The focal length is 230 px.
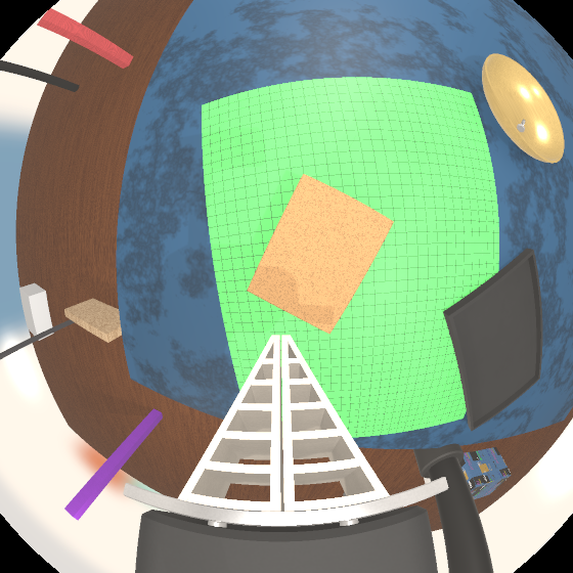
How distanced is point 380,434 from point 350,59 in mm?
497

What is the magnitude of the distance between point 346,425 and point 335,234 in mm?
261

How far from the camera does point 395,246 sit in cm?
20.9

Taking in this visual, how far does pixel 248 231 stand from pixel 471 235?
0.813ft

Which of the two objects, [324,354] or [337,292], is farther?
[324,354]

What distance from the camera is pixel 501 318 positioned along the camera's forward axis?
198 millimetres

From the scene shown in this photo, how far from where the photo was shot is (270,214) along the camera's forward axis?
0.222m

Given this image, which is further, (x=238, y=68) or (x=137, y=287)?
(x=137, y=287)

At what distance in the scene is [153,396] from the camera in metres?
1.531

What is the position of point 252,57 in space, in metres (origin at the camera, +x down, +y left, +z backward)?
(-0.282, 0.042, -0.176)

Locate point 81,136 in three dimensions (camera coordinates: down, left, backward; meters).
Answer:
(-1.333, 1.824, -1.099)

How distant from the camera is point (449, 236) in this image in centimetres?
19.5

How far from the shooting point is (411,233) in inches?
7.98

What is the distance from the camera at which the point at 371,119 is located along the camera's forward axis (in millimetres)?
180

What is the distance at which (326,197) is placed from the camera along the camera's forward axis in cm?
15.4

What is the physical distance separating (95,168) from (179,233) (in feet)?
6.003

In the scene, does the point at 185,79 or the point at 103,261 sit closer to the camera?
the point at 185,79
